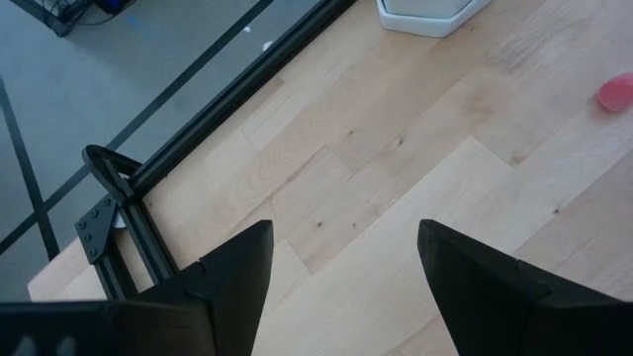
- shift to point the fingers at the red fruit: Right 22.6 centimeters, up 3.7 centimeters
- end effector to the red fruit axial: 16.6 centimeters
